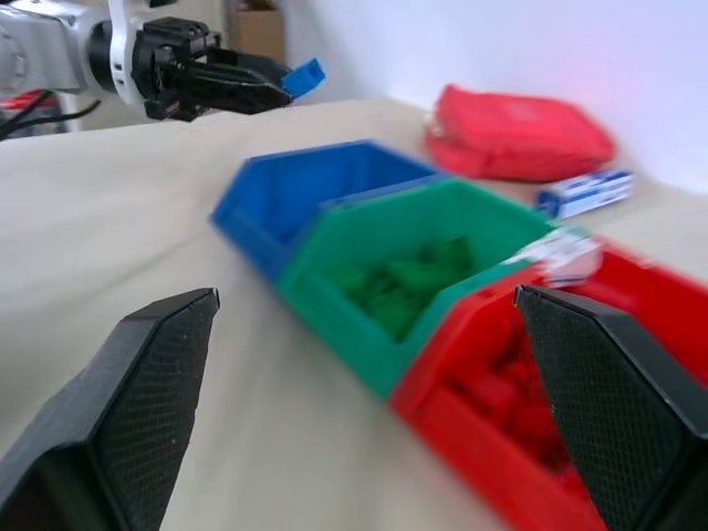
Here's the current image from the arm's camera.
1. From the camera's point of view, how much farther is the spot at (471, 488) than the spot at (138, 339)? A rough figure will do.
Depth difference is 6 inches.
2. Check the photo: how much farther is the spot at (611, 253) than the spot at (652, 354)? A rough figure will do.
The spot at (611, 253) sits 8 inches further back.
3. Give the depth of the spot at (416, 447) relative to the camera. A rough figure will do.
Close to 9 inches.
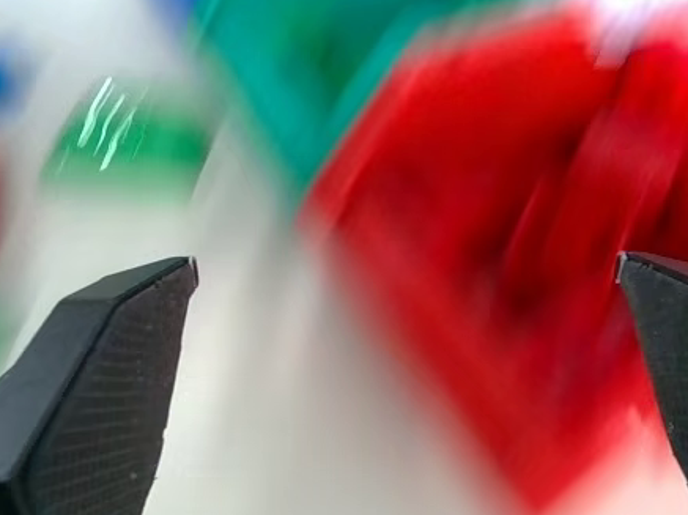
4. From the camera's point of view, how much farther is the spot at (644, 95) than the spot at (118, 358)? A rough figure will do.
Depth difference is 5 inches.
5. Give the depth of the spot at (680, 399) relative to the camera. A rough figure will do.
Close to 3 inches.
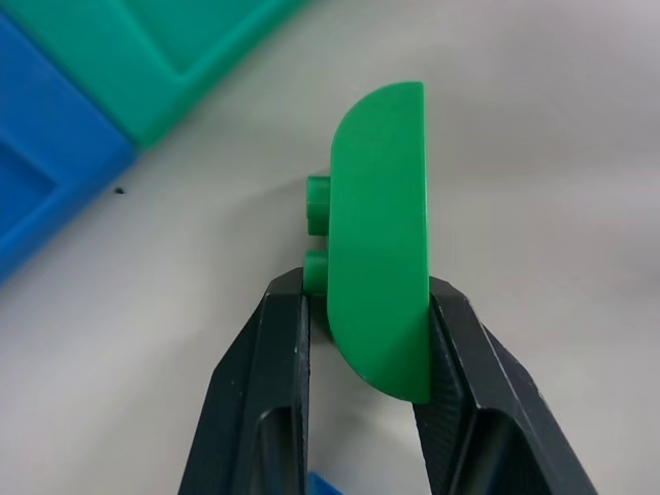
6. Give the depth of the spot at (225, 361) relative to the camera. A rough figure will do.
Close to 3 inches.
